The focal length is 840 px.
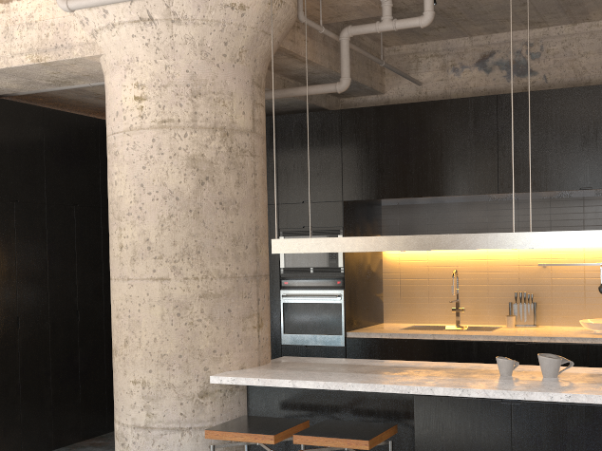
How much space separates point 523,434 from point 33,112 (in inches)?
200

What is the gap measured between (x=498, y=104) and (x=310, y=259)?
87.5 inches

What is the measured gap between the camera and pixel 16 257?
7.15 metres

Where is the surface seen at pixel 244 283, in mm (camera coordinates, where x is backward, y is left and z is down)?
(-5495, 367, 379)

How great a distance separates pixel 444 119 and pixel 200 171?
285 centimetres

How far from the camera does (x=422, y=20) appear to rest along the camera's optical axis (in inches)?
245

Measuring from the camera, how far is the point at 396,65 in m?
8.71

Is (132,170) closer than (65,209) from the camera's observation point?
Yes

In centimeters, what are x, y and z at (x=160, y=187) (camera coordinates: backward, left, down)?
(-535, 88, -24)

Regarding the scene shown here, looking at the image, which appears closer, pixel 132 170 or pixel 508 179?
pixel 132 170

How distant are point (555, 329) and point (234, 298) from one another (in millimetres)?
3515

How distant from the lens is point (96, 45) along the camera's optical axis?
18.5 feet

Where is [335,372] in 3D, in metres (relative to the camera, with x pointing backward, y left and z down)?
(-5.20, -0.22, 0.92)

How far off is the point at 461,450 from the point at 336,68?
13.6 feet

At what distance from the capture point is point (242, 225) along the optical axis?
18.1 ft

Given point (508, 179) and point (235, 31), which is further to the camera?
point (508, 179)

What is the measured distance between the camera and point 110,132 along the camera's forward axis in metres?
5.62

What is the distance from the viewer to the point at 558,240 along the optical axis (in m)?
4.50

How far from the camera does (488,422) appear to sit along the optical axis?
4423 mm

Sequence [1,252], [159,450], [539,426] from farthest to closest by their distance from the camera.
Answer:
[1,252] → [159,450] → [539,426]

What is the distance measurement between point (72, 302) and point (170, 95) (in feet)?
10.1

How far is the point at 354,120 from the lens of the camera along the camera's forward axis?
25.6 ft

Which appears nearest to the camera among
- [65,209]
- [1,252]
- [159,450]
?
[159,450]
